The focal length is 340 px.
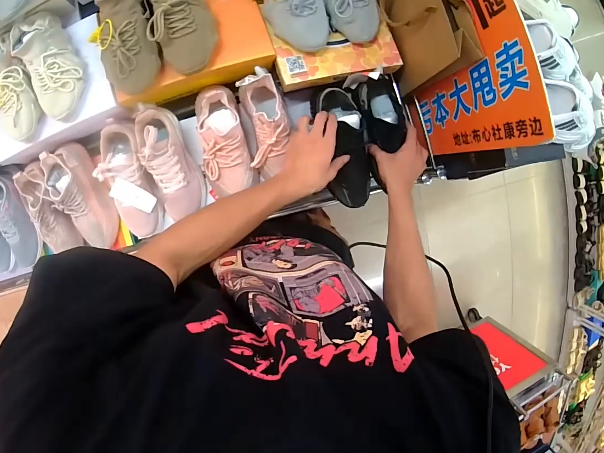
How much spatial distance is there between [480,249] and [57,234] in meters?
1.814

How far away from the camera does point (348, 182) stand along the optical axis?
2.040 feet

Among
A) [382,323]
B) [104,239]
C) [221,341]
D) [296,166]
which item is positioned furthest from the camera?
[104,239]

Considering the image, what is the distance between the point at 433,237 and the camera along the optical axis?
1.619m

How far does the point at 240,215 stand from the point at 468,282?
1568mm

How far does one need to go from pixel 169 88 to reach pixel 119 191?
21.0 centimetres

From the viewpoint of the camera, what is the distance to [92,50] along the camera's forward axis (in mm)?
463

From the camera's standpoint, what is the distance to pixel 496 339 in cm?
134.9

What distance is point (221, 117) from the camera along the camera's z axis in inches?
20.89

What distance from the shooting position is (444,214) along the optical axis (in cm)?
159.5

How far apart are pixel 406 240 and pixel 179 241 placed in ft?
1.102

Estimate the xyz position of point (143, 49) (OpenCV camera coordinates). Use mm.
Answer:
(-236, -290, 440)

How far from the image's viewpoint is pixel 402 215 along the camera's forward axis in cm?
53.1

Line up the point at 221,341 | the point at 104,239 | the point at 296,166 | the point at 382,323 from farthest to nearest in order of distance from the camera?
the point at 104,239
the point at 296,166
the point at 382,323
the point at 221,341

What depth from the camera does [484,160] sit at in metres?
0.507

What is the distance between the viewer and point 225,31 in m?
0.513

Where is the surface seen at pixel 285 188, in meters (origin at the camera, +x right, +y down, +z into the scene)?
(-0.023, -0.054, 0.483)

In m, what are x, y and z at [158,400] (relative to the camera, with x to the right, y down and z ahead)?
(-0.078, 0.099, 0.160)

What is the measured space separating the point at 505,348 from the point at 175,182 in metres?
1.534

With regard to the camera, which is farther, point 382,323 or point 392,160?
point 392,160

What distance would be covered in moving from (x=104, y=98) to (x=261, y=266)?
15.88 inches

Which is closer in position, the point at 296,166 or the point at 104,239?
the point at 296,166

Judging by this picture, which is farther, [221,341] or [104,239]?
[104,239]
